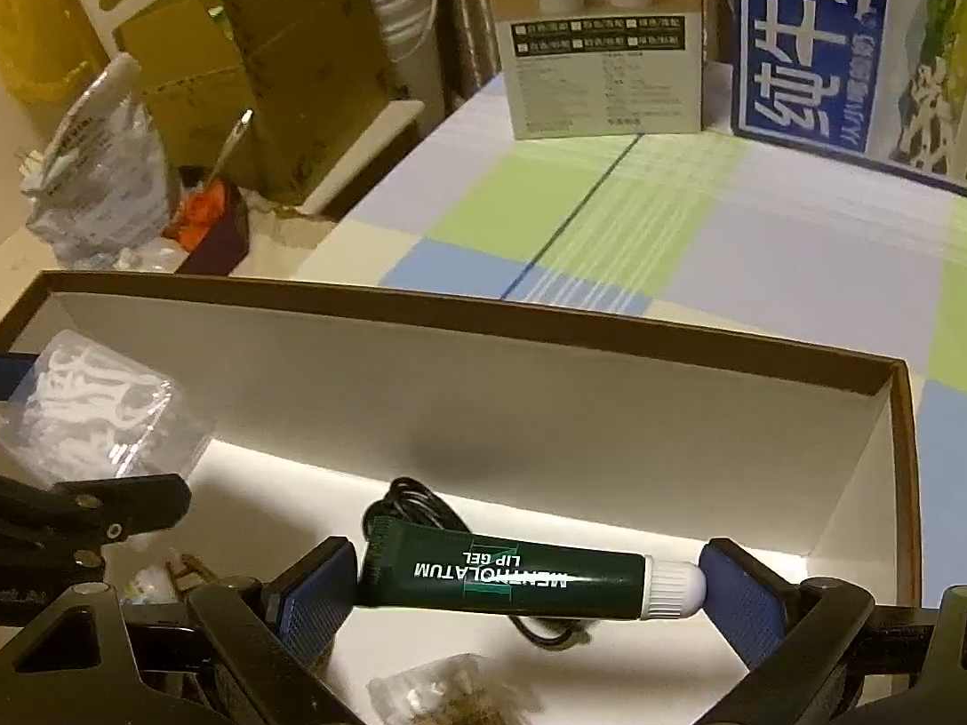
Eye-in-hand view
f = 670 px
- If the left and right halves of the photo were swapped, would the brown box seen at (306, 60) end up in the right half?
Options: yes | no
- yes
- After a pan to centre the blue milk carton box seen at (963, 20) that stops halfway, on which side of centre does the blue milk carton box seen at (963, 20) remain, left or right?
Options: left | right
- right
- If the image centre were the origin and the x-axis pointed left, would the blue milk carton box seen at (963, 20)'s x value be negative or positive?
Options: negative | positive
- negative
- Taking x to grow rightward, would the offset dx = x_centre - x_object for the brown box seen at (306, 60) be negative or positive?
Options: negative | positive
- positive
